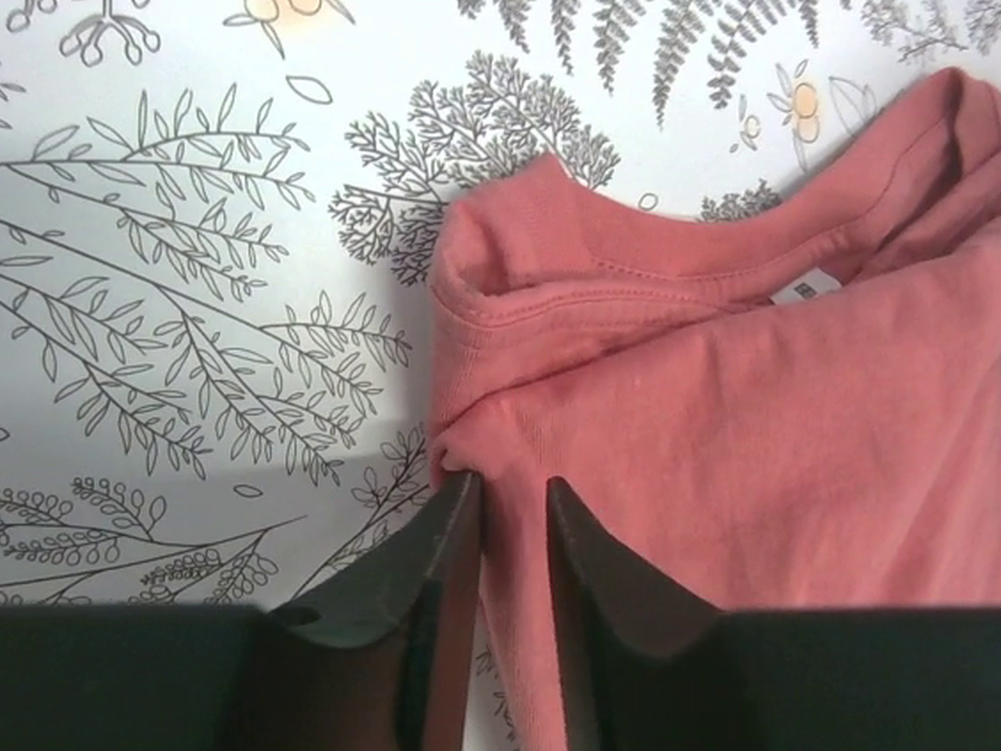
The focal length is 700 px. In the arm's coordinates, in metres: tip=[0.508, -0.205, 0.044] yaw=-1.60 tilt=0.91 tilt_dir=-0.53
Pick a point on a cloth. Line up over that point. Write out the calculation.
Cloth: at (858, 444)
Going straight down, the gripper lands at: (502, 487)
Gap right in the picture ~ 0.094 m
Gap up in the picture ~ 0.005 m
Picture right, in the arm's axes = (cos(yaw), sin(yaw)) = (cos(-1.60), sin(-1.60)) = (-0.029, -1.000)
Picture up, in the arm's axes = (-sin(yaw), cos(yaw)) = (1.000, -0.029)
Move = gap right * picture right + gap up * picture up = 0.094 * (-0.029, -1.000) + 0.005 * (1.000, -0.029) = (0.002, -0.094) m
Target = tip + move = (0.508, -0.205) + (0.002, -0.094) = (0.510, -0.299) m
Length of the move = sqrt(0.002**2 + (-0.094)**2) = 0.094 m
Already lined up (within 0.02 m)? 0.094 >= 0.02, so no
